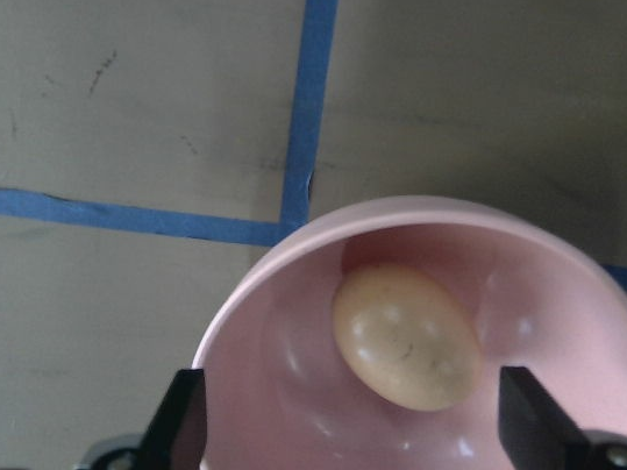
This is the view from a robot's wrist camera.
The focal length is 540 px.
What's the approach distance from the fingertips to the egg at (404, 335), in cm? 2.8
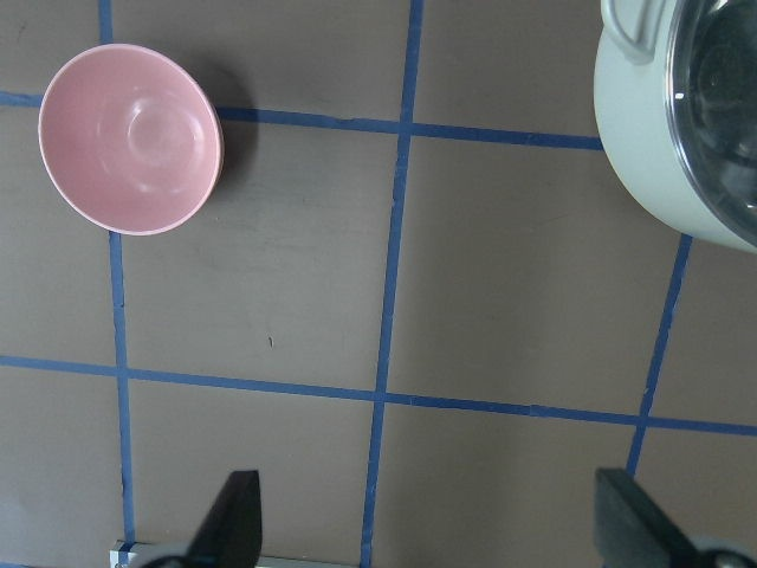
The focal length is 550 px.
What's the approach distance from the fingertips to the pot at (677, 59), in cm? 15.8
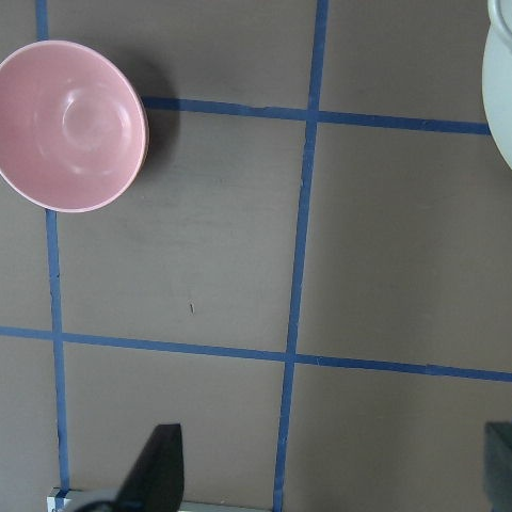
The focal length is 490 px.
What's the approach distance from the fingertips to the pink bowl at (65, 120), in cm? 29.1
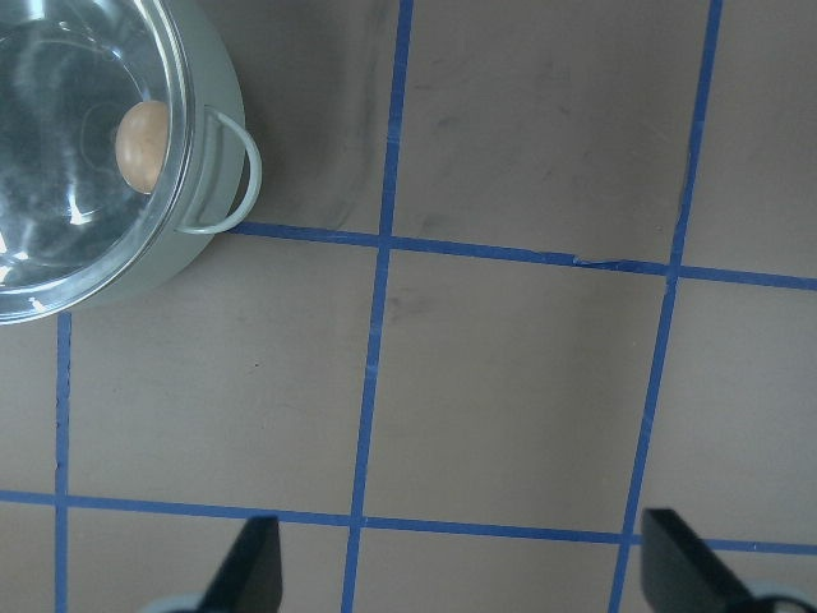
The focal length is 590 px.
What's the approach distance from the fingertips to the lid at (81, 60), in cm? 25.9
